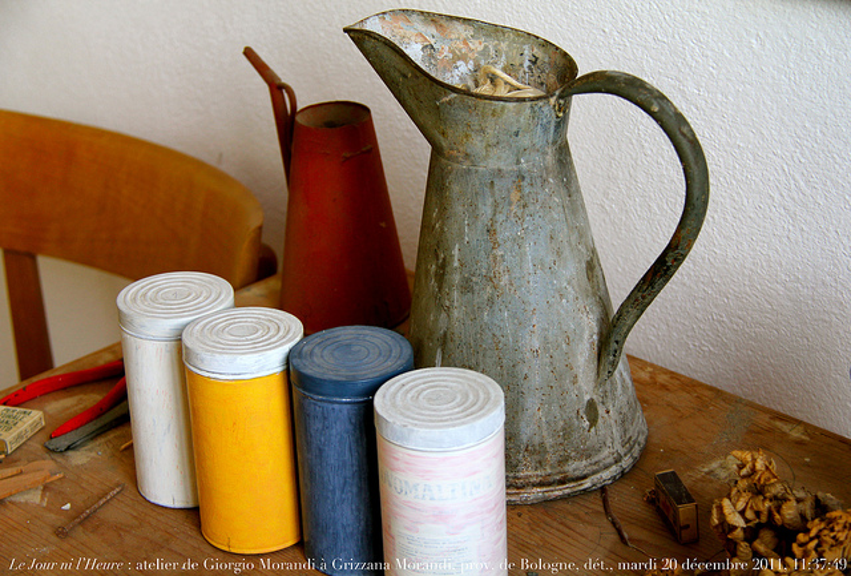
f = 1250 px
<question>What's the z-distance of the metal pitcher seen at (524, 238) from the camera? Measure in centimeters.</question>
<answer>86.9 cm</answer>
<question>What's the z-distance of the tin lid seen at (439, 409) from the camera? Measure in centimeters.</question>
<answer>79.0 cm</answer>
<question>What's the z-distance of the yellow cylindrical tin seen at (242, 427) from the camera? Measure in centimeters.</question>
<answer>85.9 cm</answer>
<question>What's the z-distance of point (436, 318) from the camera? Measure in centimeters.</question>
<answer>90.8 cm</answer>
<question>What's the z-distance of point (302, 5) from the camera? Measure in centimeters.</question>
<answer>128.7 cm</answer>
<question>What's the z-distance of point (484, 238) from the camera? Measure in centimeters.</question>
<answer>87.4 cm</answer>
